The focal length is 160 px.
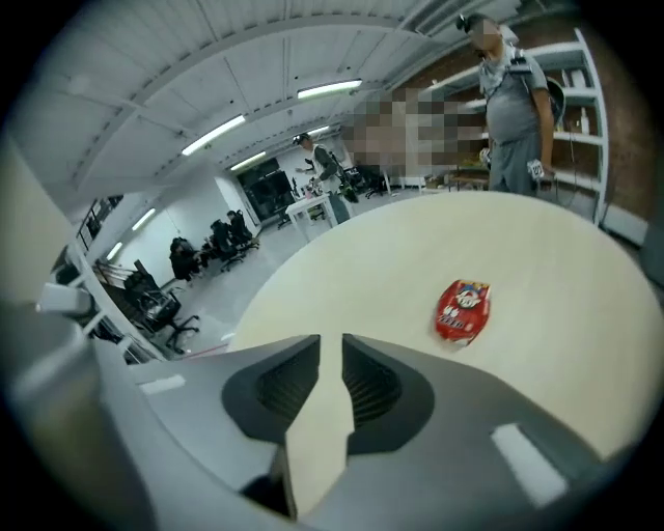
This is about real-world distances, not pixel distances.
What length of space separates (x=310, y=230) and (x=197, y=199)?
11.720ft

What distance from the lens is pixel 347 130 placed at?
4.878 meters

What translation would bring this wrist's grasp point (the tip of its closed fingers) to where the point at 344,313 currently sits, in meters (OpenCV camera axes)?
(0.028, 0.043, 0.167)

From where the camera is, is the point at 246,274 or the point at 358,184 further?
the point at 358,184

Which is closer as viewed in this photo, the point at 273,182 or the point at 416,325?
the point at 416,325

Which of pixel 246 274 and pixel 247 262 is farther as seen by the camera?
pixel 247 262

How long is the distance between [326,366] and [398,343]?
0.107 meters

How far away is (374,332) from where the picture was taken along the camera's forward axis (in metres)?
0.222

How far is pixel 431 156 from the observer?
261.6cm

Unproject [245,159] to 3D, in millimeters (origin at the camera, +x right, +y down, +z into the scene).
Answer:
(-2854, -3283, 4159)

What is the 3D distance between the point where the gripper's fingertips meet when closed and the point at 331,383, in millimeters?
129

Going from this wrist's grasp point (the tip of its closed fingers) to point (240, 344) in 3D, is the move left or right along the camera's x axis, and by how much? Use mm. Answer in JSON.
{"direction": "left", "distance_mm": 188}

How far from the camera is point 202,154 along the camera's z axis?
108.41 inches

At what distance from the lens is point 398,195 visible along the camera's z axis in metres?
3.540

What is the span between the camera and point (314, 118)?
390.9cm

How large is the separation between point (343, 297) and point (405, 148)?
4.512 meters

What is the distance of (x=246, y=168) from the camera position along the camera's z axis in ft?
16.168

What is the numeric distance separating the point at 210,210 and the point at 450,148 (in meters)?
6.021

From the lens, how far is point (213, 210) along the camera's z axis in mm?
3782

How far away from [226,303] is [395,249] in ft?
8.100

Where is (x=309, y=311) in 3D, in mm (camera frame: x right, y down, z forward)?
(-48, 104, 307)

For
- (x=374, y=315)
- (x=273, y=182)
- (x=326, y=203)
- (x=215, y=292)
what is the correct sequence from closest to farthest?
(x=374, y=315) → (x=326, y=203) → (x=215, y=292) → (x=273, y=182)

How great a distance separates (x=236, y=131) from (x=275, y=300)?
4432mm

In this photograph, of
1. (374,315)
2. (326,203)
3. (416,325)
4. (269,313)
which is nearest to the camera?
(416,325)

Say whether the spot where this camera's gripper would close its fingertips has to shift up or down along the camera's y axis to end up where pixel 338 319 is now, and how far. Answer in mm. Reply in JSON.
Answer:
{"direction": "down", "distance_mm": 52}

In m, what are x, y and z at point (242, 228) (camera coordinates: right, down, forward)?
(-2.378, -0.828, 3.708)

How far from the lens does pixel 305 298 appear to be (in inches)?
13.65
